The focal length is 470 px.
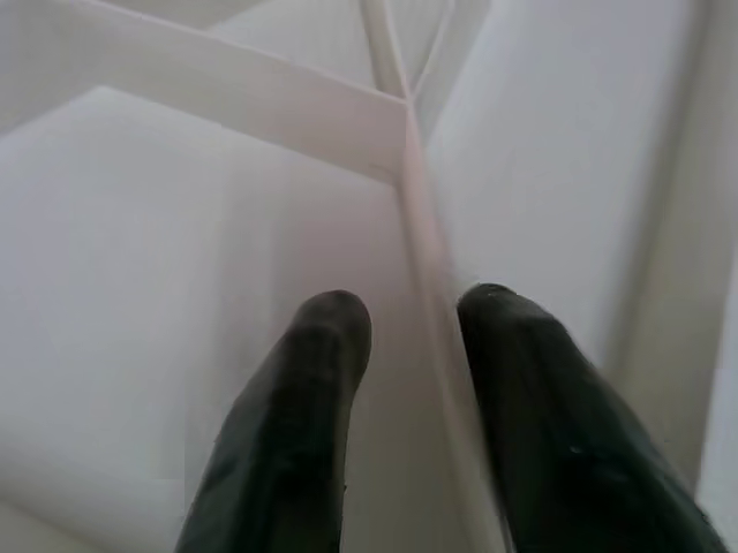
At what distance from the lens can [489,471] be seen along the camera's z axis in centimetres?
7.8

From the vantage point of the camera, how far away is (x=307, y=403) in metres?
0.06

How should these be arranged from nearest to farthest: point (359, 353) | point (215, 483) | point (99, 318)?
point (215, 483) → point (359, 353) → point (99, 318)

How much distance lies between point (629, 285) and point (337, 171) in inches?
3.75

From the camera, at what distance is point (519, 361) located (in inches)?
2.74

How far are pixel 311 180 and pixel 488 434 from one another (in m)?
0.10

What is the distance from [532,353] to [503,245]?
2.69 inches

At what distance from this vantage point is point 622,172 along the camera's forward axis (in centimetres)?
15.0

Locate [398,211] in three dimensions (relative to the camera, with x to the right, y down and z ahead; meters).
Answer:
(0.008, -0.020, 0.147)

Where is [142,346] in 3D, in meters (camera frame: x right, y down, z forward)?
(-0.058, 0.018, 0.120)

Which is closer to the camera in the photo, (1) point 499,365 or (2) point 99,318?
(1) point 499,365

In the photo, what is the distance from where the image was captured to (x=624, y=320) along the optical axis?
0.432 ft

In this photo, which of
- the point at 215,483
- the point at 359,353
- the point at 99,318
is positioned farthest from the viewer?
the point at 99,318

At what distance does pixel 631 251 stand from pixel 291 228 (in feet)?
0.33

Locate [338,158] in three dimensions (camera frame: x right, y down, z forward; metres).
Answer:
(-0.011, -0.038, 0.156)

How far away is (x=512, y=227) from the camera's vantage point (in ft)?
0.45

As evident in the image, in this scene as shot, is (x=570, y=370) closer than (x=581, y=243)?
Yes

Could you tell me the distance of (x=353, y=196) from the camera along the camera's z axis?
0.492ft

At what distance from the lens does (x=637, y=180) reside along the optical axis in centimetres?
14.8

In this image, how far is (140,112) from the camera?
165mm

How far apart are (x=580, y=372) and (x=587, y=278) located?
0.240ft

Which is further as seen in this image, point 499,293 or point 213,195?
point 213,195
